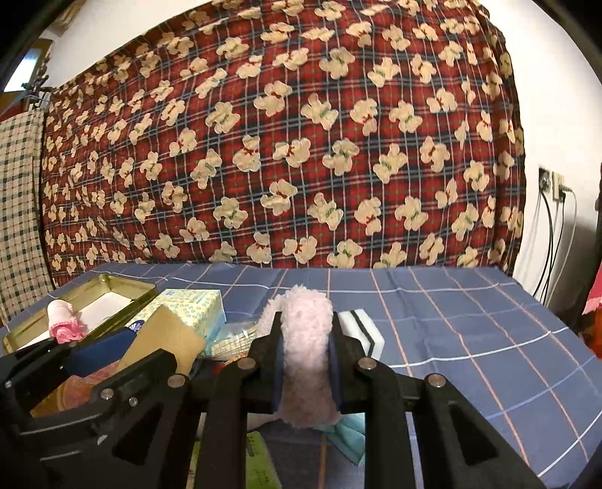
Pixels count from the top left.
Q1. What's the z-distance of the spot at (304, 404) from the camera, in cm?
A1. Roughly 8.8 centimetres.

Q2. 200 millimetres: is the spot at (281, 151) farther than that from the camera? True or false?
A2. true

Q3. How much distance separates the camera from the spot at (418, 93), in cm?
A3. Estimated at 35.6 centimetres.

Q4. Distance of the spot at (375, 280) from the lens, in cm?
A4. Roughly 43.3 centimetres from the viewpoint.

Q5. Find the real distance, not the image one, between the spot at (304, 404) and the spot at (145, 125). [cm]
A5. About 62.6 centimetres.

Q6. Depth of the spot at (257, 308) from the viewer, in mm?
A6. Its depth is about 347 millimetres.

